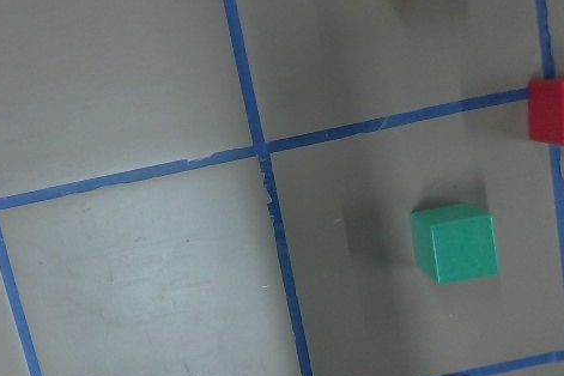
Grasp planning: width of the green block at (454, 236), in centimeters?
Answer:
6.3 cm or so.
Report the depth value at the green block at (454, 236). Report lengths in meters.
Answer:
Depth: 0.430 m.
